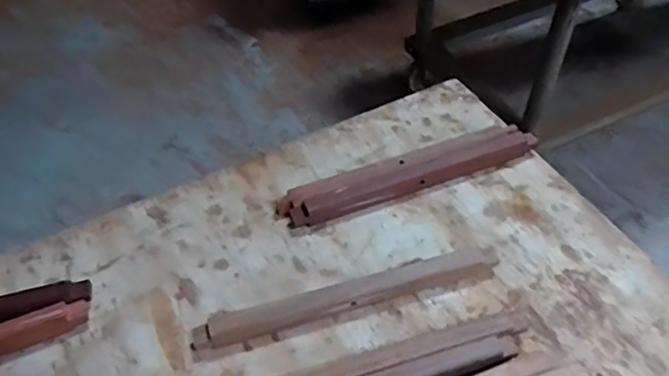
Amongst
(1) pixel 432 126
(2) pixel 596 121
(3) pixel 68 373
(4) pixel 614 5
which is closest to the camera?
(3) pixel 68 373

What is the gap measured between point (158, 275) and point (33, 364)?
0.469 ft

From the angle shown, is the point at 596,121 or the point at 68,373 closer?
the point at 68,373

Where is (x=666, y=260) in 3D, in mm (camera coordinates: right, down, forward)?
(870, 190, 1502)

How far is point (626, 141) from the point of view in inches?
69.75

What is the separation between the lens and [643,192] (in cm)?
165.8

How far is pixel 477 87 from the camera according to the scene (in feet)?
5.919

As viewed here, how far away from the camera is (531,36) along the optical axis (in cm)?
225.7

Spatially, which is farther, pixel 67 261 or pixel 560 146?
pixel 560 146

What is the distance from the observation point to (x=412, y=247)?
640 mm

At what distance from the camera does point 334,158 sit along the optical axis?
73.6 centimetres

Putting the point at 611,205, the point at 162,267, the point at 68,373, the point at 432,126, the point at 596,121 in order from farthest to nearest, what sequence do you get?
the point at 596,121
the point at 611,205
the point at 432,126
the point at 162,267
the point at 68,373

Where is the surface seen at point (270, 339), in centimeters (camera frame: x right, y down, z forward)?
(-6.5, 15.2, 57.5)

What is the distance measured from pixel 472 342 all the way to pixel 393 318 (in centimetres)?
8.6

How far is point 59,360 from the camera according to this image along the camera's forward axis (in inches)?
22.18

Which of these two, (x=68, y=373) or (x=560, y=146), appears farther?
(x=560, y=146)

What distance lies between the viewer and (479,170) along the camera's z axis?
0.706 meters

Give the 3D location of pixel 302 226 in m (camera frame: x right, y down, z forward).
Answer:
(-0.036, 0.044, 0.660)

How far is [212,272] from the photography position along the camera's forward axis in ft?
2.078

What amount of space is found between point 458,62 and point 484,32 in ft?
0.459

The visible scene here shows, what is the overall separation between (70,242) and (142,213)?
0.085 meters

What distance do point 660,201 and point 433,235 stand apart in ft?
4.208

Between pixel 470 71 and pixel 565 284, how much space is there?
5.571 feet
